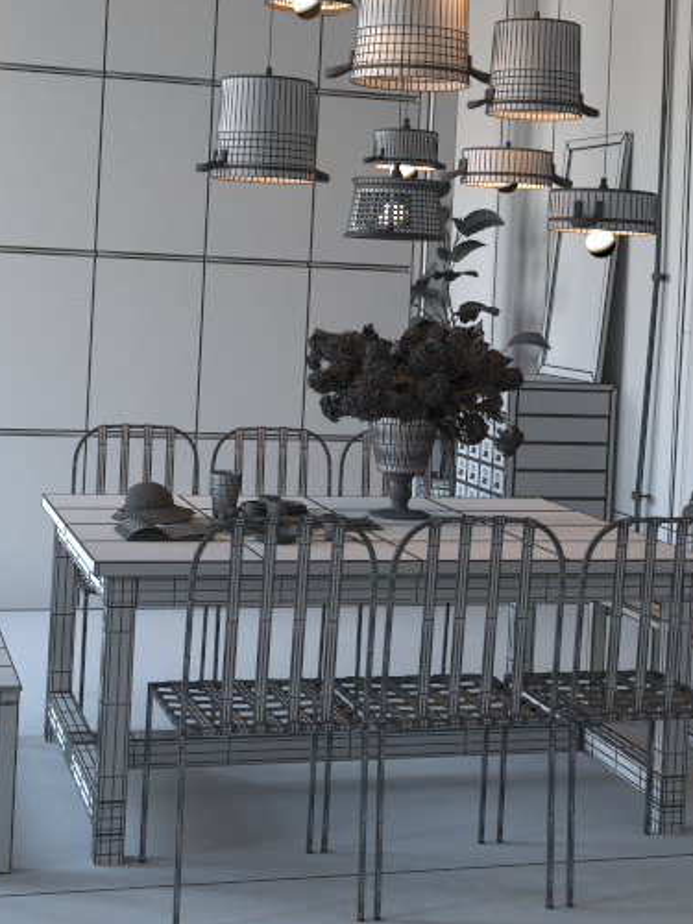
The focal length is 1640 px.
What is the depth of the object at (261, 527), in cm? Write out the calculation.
Endpoints: (206, 533), (317, 529)
True span: about 33.1 cm
Span in the image = sqrt((317 - 206)^2 + (533 - 529)^2) = 111 px
Distance from the camera = focal length * true span / span in the image = 1640 * 33.1 / 111 = 489.0 cm
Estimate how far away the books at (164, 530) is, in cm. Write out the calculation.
Endpoints: (113, 527), (216, 526)
True span: about 29.4 cm
Span in the image = sqrt((216 - 113)^2 + (527 - 526)^2) = 103 px
Distance from the camera = focal length * true span / span in the image = 1640 * 29.4 / 103 = 468.1 cm
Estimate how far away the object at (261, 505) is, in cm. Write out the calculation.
Endpoints: (238, 507), (308, 504)
True span: about 22.2 cm
Span in the image = sqrt((308 - 238)^2 + (507 - 504)^2) = 70 px
Distance from the camera = focal length * true span / span in the image = 1640 * 22.2 / 70 = 520.1 cm
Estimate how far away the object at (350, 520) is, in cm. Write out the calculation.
Endpoints: (325, 515), (380, 525)
True span: about 17.2 cm
Span in the image = sqrt((380 - 325)^2 + (525 - 515)^2) = 56 px
Distance from the camera = focal length * true span / span in the image = 1640 * 17.2 / 56 = 503.7 cm
